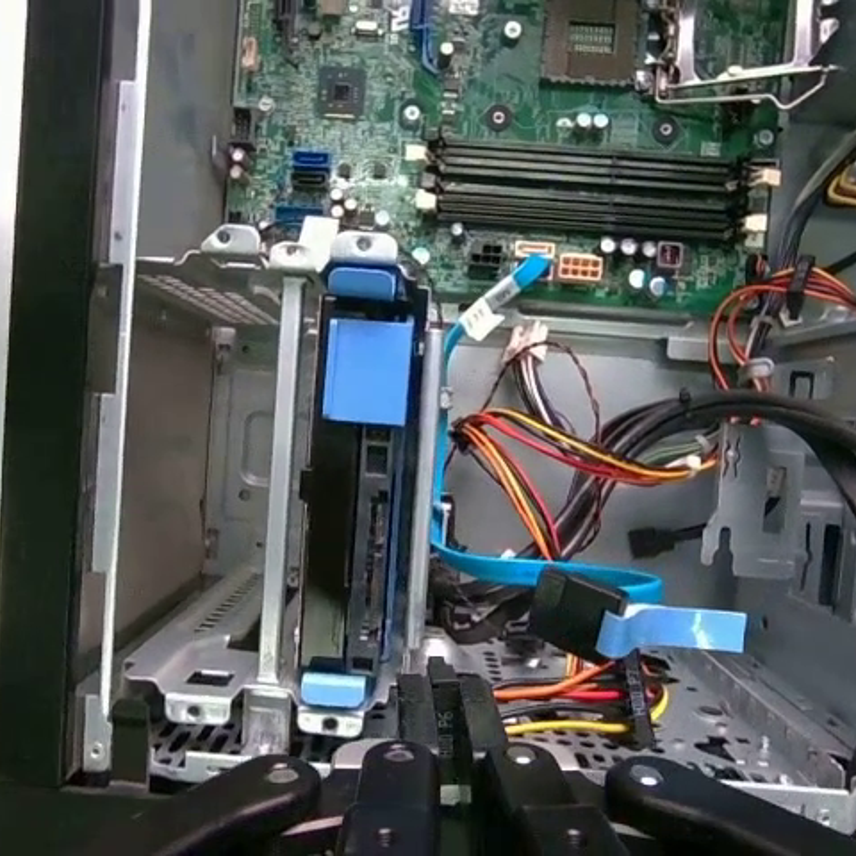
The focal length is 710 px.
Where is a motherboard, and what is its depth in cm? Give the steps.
Position in the image: (491, 132)
Endpoints: (229, 156), (771, 156)
Apparent span = 771 - 229 = 542 px
True span ~ 24.0 cm
Depth = focal length * true span / apparent span = 710 * 24.0 / 542 = 31.4 cm
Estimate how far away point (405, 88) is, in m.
0.315
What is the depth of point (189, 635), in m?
0.222
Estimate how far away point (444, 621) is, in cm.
27.2
